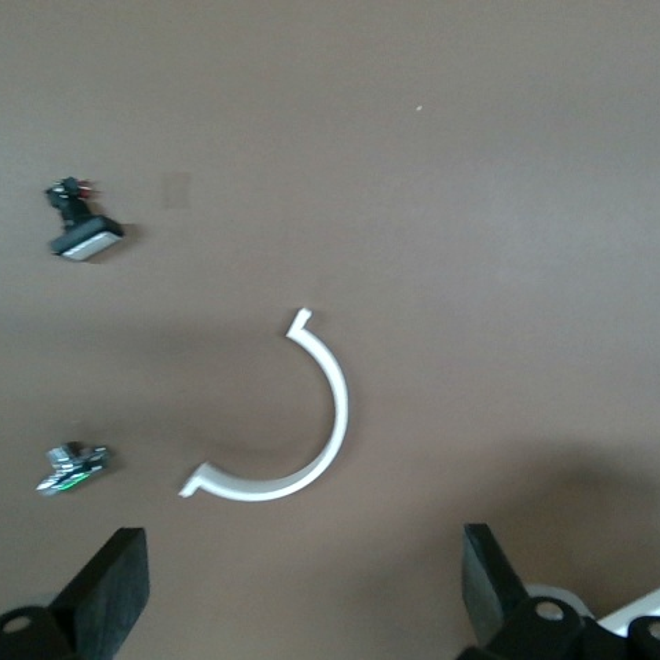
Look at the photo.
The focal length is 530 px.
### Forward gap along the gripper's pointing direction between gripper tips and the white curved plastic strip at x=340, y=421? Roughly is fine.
30 cm more.

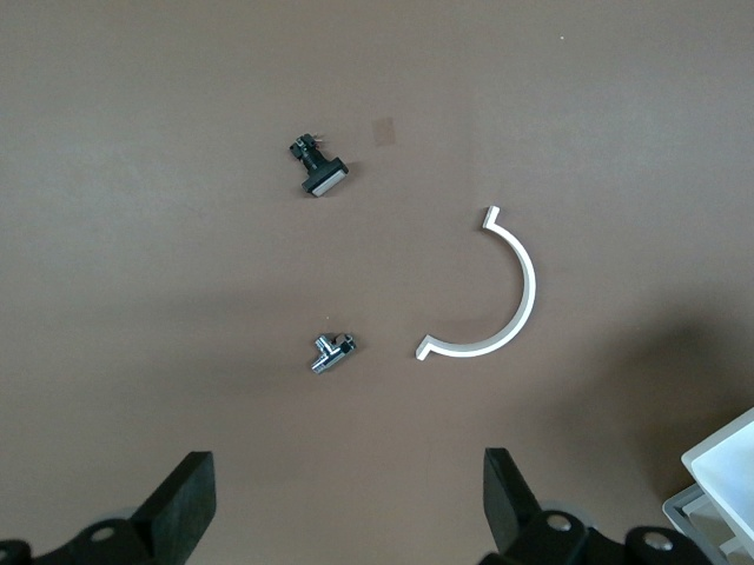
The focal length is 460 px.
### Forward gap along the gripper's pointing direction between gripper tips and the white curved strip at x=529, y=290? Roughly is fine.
36 cm more.

